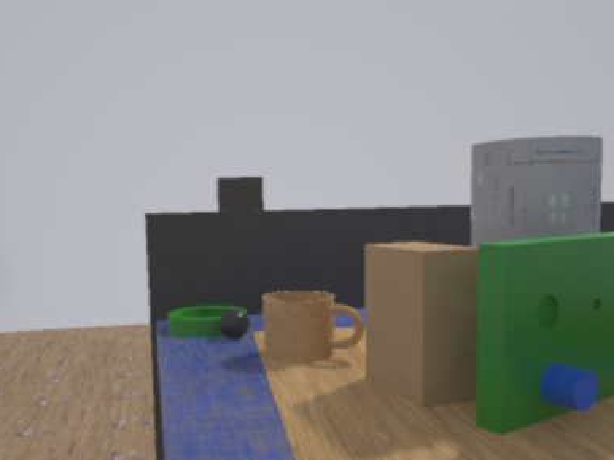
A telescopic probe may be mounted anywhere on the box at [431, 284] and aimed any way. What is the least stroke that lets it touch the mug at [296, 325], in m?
Approx. 0.051 metres
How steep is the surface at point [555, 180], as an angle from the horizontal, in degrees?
Approx. 90°
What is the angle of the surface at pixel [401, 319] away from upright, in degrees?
Approx. 0°
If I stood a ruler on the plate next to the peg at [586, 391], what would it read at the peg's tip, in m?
Approx. 0.027 metres
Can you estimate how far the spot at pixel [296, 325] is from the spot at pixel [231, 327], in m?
Approx. 0.138 metres
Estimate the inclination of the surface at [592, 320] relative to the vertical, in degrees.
Approx. 0°
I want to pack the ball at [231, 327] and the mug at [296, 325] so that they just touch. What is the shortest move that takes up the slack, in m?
Approx. 0.061 metres
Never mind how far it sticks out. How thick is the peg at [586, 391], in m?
Approx. 0.031 metres
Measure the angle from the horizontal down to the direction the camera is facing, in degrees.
Approx. 3°
